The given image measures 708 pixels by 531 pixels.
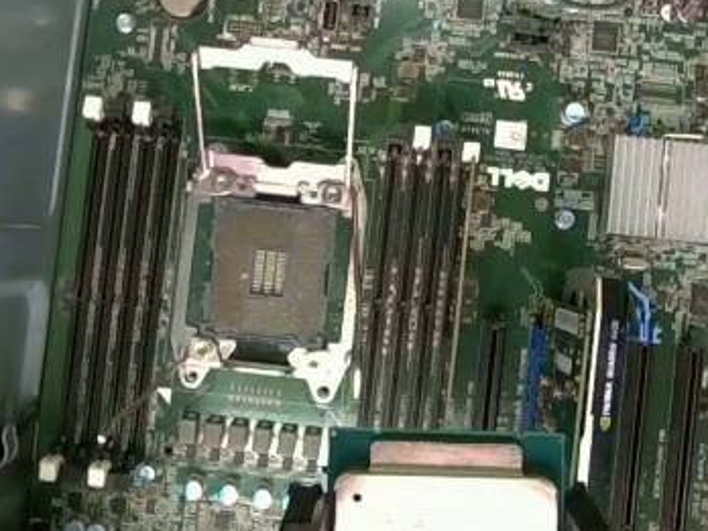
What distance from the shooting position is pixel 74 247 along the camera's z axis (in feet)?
1.127

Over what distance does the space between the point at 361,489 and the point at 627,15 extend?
261 mm

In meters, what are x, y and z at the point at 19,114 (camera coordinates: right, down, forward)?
(-0.124, -0.056, 0.296)

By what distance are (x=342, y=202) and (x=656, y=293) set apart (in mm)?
136

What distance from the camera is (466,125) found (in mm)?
337

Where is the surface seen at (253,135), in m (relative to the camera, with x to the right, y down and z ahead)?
(-0.043, -0.056, 0.340)

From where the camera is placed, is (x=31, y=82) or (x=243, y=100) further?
(x=243, y=100)

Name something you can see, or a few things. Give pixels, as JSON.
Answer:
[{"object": "cpu cover", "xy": [275, 60]}]

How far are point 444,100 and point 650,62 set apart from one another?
0.290 feet

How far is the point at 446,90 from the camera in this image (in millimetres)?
337

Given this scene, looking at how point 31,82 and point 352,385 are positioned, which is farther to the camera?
point 352,385

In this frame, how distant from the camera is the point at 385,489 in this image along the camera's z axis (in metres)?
0.149

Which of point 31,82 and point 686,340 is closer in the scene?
point 31,82

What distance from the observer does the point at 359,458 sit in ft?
0.522

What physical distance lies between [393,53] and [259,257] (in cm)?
10.3

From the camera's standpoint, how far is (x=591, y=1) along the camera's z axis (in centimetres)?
33.3

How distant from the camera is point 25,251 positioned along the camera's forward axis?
1.045 ft

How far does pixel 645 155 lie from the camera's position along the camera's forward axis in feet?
1.074
